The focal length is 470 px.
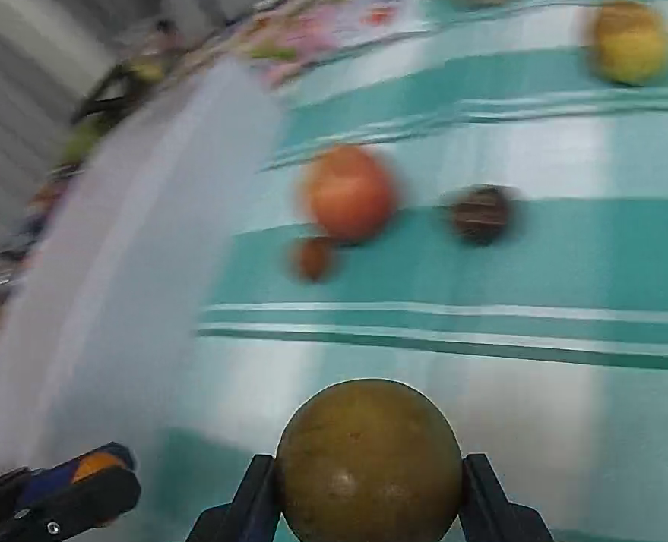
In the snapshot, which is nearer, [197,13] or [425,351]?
[425,351]

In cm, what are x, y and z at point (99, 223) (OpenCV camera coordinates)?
(-33.3, -7.8, 60.7)

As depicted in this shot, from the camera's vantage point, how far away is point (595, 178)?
0.777 ft

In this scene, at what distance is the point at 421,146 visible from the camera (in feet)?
1.109

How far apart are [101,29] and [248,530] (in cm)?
209.7

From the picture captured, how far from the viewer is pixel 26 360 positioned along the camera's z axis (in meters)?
0.499

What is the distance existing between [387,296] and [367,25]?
13.86 inches

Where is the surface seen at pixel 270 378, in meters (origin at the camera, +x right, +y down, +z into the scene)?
(-0.042, 0.070, 0.299)

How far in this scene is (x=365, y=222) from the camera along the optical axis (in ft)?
0.940

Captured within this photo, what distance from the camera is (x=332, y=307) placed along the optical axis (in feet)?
0.988

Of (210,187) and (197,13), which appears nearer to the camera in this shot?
(210,187)

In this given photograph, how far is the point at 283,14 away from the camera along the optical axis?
109.2cm

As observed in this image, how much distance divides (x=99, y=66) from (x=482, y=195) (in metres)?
1.969

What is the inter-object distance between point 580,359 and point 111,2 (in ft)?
6.708

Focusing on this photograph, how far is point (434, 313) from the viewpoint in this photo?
252 millimetres

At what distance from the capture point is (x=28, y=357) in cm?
50.1

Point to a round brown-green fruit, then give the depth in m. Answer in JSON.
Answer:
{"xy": [369, 483], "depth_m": 0.090}

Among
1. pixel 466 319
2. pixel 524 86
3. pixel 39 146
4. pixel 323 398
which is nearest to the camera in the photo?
pixel 323 398
